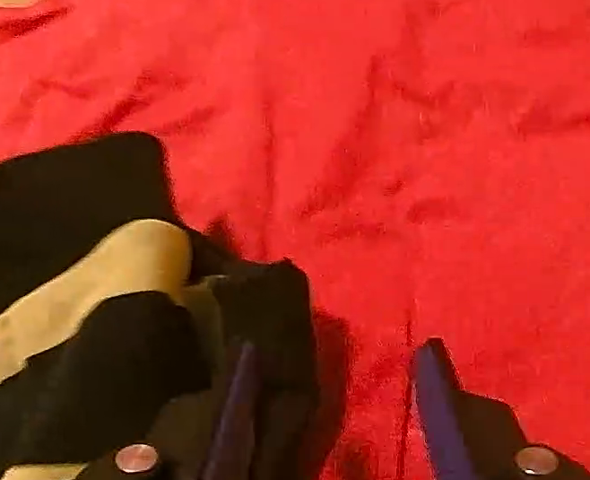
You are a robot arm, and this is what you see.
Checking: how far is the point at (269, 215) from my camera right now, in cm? 20.5 cm
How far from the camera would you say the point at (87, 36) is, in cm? 29.5 cm
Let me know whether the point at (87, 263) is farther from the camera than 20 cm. no
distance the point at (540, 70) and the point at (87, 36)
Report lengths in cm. 24.8 cm
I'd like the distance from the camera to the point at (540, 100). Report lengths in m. 0.195 m
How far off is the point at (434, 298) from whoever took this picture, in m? 0.173 m
